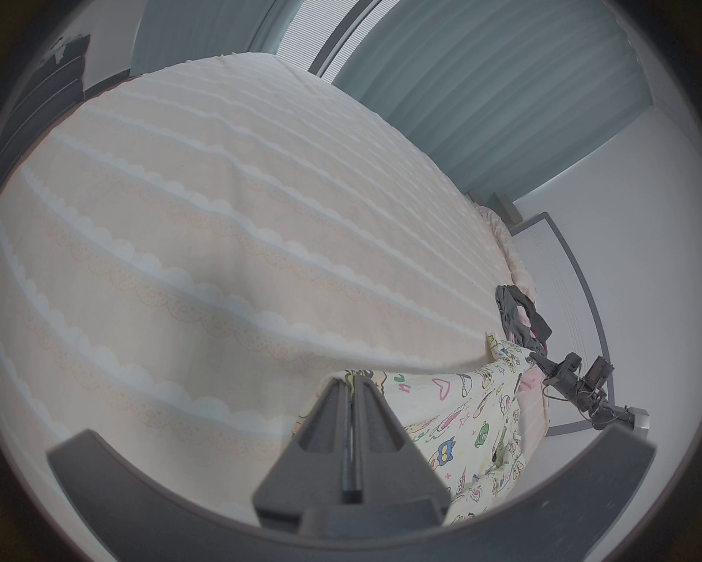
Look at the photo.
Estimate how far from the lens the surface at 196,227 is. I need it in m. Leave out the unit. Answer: 0.135
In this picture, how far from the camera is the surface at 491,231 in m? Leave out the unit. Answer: 1.027
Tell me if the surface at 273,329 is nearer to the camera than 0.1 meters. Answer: No
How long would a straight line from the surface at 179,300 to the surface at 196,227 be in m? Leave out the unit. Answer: 0.067
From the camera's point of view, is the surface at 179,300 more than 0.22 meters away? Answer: No
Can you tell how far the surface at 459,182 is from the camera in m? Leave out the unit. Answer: 1.275
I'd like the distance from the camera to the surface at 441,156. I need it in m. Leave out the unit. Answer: 1.109
